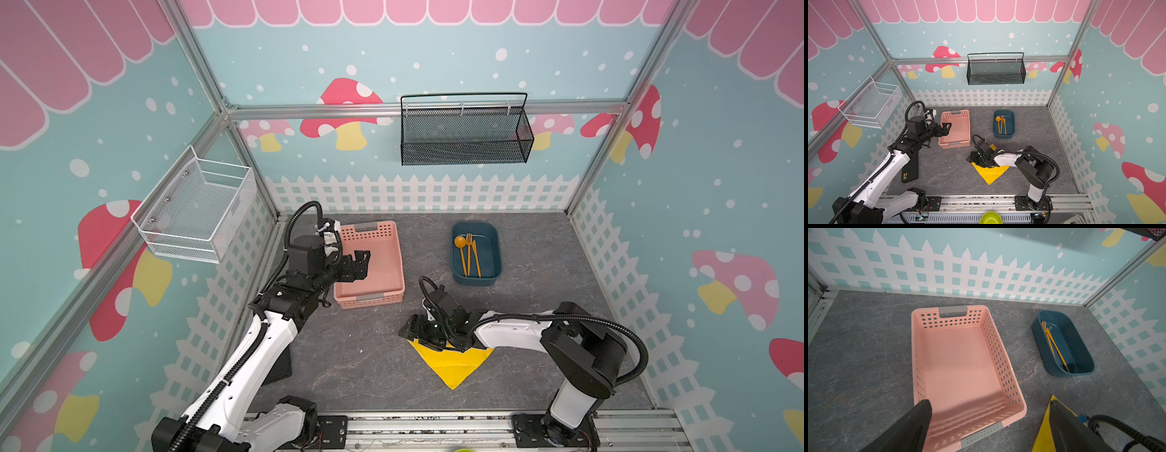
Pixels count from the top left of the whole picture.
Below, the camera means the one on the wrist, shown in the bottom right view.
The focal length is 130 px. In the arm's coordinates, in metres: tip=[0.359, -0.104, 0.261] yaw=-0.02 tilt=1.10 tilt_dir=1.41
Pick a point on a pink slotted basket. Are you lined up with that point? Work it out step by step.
Pink slotted basket: pixel (916, 343)
Where the gripper would land if lowered straight down: (960, 424)
Error right in the picture ≈ -0.125 m
Error up in the picture ≈ 0.144 m
Picture right, in the arm's axes = (cos(yaw), sin(yaw)) = (cos(-0.02), sin(-0.02)) = (1.000, -0.020)
Picture up, in the arm's axes = (-sin(yaw), cos(yaw)) = (0.020, 1.000)
Move = error right × picture right + error up × picture up = -0.125 × (1.000, -0.020) + 0.144 × (0.020, 1.000) = (-0.122, 0.146) m
New position = tip + move = (0.359, -0.104) + (-0.122, 0.146) = (0.237, 0.042) m
Distance to move = √((-0.122)² + 0.146²) = 0.190 m
Lined up (within 0.02 m)? 0.190 ≥ 0.02, so no
